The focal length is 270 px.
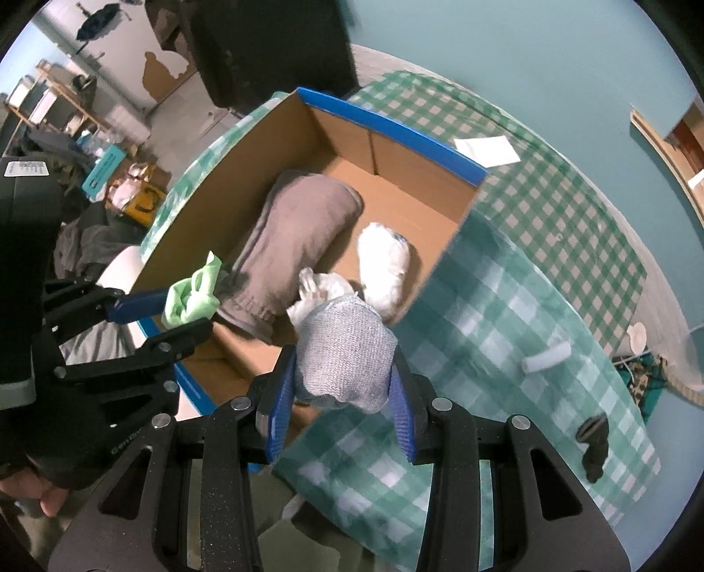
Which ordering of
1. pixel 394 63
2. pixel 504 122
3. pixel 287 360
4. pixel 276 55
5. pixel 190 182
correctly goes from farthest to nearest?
pixel 394 63 → pixel 276 55 → pixel 504 122 → pixel 190 182 → pixel 287 360

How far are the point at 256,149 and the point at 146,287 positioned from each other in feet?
0.642

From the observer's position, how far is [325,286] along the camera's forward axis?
0.274 m

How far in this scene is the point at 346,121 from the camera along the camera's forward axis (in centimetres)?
25.3

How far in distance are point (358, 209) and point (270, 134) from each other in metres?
0.135

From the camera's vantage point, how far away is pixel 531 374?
0.781 feet

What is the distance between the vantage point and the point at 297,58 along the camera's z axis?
72.8 cm

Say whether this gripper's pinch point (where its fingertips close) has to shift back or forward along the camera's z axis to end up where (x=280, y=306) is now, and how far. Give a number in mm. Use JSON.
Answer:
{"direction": "forward", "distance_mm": 140}

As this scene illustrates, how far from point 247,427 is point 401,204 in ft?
0.956

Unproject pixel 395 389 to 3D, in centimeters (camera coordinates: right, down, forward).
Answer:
(1.9, 3.7, 8.9)

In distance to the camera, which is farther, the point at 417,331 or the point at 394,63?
the point at 394,63

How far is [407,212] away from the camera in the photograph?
303 millimetres

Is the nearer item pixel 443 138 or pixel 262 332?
pixel 262 332

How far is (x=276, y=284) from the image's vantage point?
0.260 meters

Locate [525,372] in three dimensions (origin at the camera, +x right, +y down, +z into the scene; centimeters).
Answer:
(20.4, 9.7, 23.8)

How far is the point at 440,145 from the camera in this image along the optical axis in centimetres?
19.2

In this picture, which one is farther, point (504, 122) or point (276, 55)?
point (276, 55)

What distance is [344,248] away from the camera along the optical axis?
307mm

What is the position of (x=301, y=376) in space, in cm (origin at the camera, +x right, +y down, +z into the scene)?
(-1.5, 3.4, 9.6)

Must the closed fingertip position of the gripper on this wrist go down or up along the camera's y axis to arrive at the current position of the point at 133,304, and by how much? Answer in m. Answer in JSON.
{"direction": "up", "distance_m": 0.024}

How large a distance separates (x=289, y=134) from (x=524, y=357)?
0.375 metres

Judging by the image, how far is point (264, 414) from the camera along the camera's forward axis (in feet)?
0.229

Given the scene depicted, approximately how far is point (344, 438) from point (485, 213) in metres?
0.609

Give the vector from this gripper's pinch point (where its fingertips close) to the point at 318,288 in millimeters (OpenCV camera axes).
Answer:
(-24, -33, 143)

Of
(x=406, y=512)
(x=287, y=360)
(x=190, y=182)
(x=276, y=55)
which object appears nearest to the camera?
(x=287, y=360)

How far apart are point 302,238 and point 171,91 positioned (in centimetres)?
286.6

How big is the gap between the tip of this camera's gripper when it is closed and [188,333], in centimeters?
9.3
